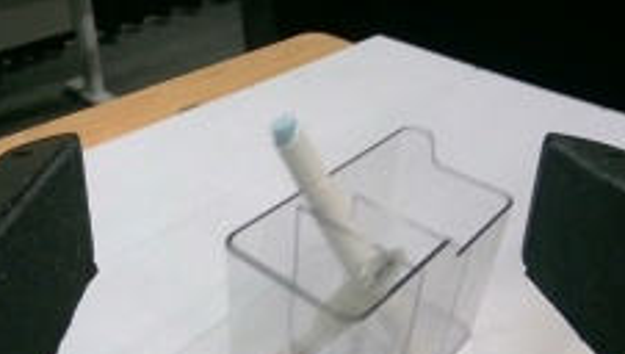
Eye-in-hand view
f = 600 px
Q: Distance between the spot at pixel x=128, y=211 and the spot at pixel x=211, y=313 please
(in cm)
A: 11 centimetres.
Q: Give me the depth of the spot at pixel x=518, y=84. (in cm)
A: 61 centimetres.
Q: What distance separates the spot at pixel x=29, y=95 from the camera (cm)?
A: 208 centimetres.
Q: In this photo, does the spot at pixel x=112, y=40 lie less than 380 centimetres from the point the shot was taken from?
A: Yes.
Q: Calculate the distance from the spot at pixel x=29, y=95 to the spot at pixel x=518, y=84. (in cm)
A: 192 centimetres.
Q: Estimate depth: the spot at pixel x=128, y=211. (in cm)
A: 40 centimetres.
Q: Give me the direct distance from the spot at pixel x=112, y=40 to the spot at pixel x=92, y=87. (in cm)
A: 71 centimetres.
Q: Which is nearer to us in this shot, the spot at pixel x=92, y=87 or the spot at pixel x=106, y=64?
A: The spot at pixel x=92, y=87.
